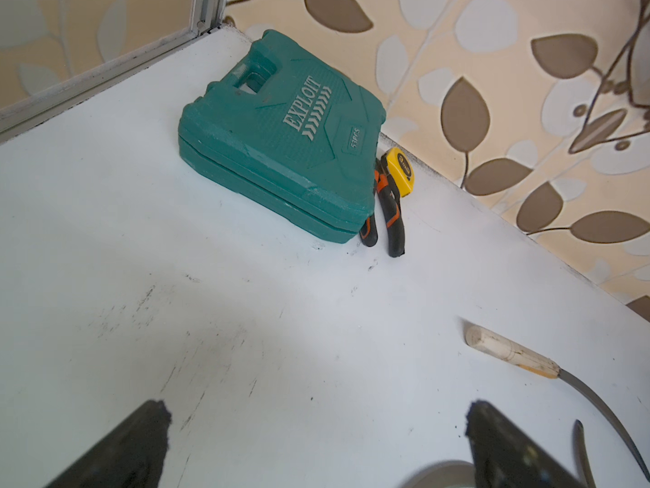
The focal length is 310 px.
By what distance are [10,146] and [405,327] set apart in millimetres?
364

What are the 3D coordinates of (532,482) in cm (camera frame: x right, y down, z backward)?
(4.6, 5.0, -6.9)

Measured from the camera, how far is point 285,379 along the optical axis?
23.1 centimetres

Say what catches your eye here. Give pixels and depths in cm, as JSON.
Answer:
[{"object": "sickle blade", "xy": [430, 482], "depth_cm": 24.1}]

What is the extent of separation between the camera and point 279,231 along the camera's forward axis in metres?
0.303

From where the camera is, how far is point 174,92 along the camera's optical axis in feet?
1.097

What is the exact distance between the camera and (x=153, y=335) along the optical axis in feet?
0.674

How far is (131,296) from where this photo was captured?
0.694ft

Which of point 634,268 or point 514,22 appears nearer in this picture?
point 514,22

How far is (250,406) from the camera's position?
0.691 ft

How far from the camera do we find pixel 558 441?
0.331 meters

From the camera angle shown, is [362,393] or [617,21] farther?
[617,21]

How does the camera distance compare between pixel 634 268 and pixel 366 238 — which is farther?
pixel 634 268

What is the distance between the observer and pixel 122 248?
8.88 inches

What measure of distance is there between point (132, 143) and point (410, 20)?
0.398 metres

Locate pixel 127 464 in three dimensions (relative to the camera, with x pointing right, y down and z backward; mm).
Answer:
(-50, 52, -76)

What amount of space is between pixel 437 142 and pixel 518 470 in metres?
0.532

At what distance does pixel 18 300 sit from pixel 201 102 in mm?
188
